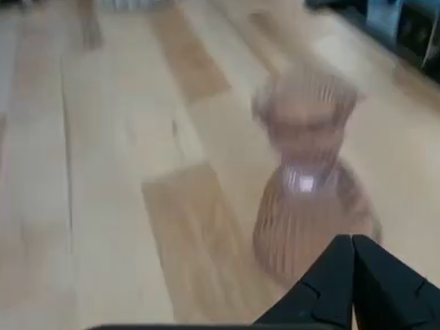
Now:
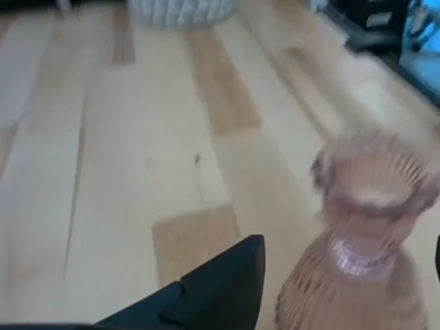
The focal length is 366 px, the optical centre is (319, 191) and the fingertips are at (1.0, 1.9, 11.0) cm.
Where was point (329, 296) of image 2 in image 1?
[292, 220]
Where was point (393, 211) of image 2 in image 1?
[318, 125]
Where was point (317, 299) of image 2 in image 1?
[283, 226]
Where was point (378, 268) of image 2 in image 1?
[326, 185]
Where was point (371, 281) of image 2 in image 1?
[324, 198]
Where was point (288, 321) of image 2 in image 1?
[266, 252]
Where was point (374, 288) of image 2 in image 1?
[327, 204]
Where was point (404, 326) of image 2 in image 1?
[359, 231]
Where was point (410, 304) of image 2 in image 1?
[358, 210]
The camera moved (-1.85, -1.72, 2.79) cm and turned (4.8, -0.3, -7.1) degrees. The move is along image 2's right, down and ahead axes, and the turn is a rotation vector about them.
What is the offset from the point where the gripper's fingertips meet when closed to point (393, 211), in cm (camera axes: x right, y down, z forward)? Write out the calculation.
Same point in image 1: (318, 125)
Lens distortion: small
With the camera's turn undone = (318, 125) rotated by (-4.8, 0.3, 7.1) degrees = (326, 157)
Disparity in x = 326 - 393 = -67 px
Pixels from centre = 326 - 319 = 7 px
Depth = (focal length · move right - pixels from centre · move ahead) / disparity = (366 · (-1.85) - 7 · 2.79) / (-67) = (-677.1 - 19.53) / (-67) = -696.63 / (-67) = 10.4 cm
Right of the camera = (x - centre x) · depth / focal length = (393 - 319) · 10.4 / 366 = 2.1 cm
Down from the camera = (y - centre y) · depth / focal length = (211 - 191) · 10.4 / 366 = 0.6 cm
Offset = (right, down, depth) - fingertips = (2.1, 0.6, 10.4) - (1.0, 1.9, 11.0) = (1.1, -1.3, -0.6) cm
Would closing now pinch that exact spot? maybe
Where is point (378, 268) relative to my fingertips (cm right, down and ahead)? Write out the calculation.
Same point in image 1: (326, 185)
Lens distortion: small
With the camera's turn undone = (326, 185) rotated by (-4.8, 0.3, 7.1) degrees = (327, 217)
Disparity in x = 327 - 378 = -51 px
Pixels from centre = 327 - 319 = 8 px
Depth = (focal length · move right - pixels from centre · move ahead) / disparity = (366 · (-1.85) - 8 · 2.79) / (-51) = (-677.1 - 22.32) / (-51) = -699.42 / (-51) = 13.7 cm
Right of the camera = (x - centre x) · depth / focal length = (378 - 319) · 13.7 / 366 = 2.2 cm
Down from the camera = (y - centre y) · depth / focal length = (268 - 191) · 13.7 / 366 = 2.9 cm
Offset = (right, down, depth) - fingertips = (2.2, 2.9, 13.7) - (1.0, 1.9, 11.0) = (1.2, 1.0, 2.7) cm
Would closing now pinch that exact spot? no
